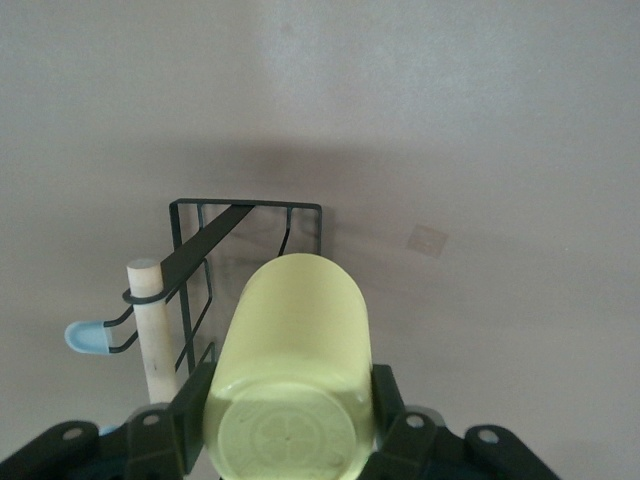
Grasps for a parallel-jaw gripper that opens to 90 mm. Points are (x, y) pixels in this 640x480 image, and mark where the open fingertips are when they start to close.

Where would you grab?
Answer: [[119, 268], [222, 305]]

